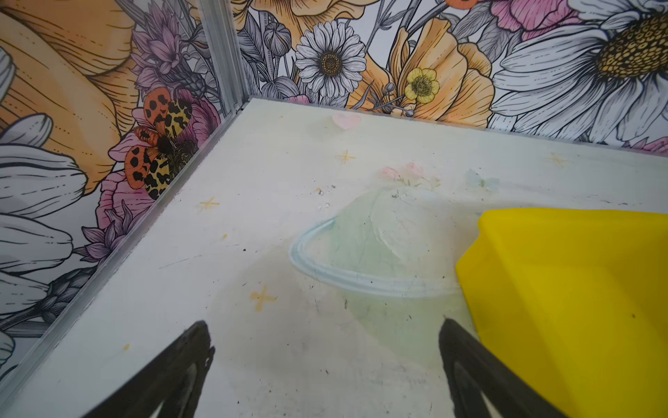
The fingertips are 4.8 in off the work surface.
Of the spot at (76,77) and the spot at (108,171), the spot at (76,77) is higher.
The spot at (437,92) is 1.3 in above the work surface.
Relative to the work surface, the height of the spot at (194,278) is 0.0 in.
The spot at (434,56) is 3.4 in above the work surface.
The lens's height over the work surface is 8.9 in.
